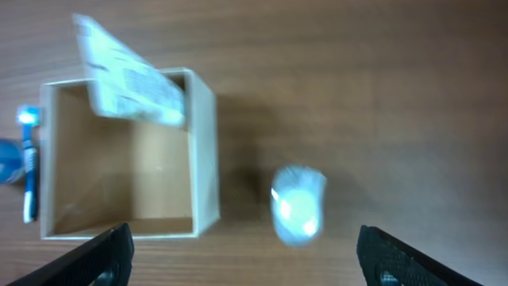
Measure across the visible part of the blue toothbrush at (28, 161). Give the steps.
Actual size: about 18.8 cm
Edges: (28, 106), (28, 222)
Apparent size = 222 - 106 = 116 px
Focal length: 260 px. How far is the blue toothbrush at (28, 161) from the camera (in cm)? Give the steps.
Distance from the camera = focal length * actual size / apparent size = 260 * 18.8 / 116 = 42.1 cm
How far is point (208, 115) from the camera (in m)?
0.356
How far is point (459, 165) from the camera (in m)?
0.343
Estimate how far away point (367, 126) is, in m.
0.361
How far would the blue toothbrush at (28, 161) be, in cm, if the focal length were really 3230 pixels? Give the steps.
Distance from the camera = focal length * actual size / apparent size = 3230 * 18.8 / 116 = 523.5 cm
